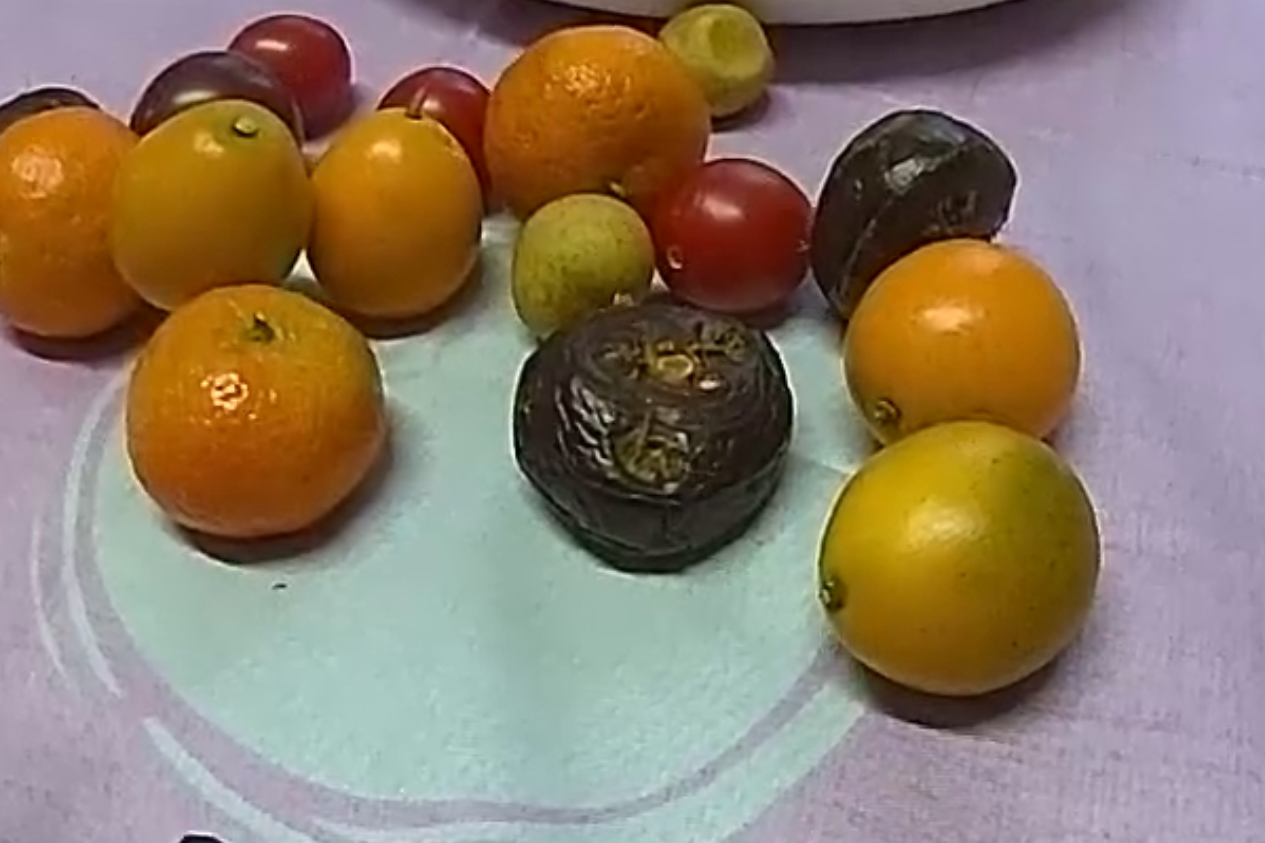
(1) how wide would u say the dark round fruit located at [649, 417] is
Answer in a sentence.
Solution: The width across the dark round fruit located at [649, 417] works out to 43 mm.
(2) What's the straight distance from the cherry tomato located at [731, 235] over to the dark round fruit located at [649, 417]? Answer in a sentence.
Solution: The Euclidean distance from the cherry tomato located at [731, 235] to the dark round fruit located at [649, 417] measures 51 mm.
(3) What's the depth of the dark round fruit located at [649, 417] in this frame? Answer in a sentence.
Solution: Along the camera's viewing axis, the dark round fruit located at [649, 417] is 196 mm out.
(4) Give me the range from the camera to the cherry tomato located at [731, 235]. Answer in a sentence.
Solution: The z-distance from the camera to the cherry tomato located at [731, 235] is 232 mm.
